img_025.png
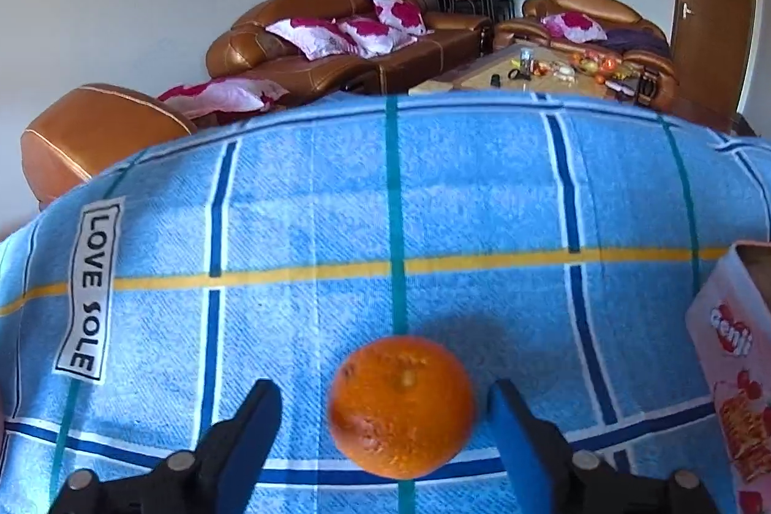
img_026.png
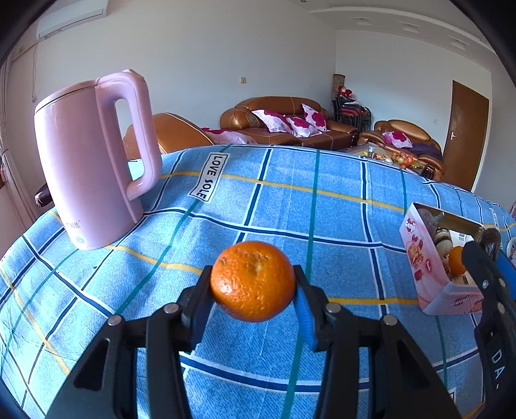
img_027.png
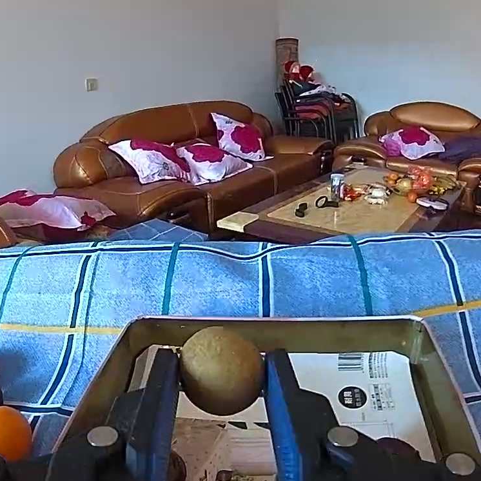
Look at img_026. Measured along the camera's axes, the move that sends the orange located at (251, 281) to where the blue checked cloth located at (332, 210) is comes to 11.0 cm right, 4.2 cm up and 16.5 cm forward.
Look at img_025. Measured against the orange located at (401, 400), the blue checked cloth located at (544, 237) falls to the right in the image.
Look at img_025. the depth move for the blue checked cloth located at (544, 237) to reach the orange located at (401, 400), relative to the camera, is closer
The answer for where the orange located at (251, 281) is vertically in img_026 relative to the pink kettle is down.
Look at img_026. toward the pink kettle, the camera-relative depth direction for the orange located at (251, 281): farther
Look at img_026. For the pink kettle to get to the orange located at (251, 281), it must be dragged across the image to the right.
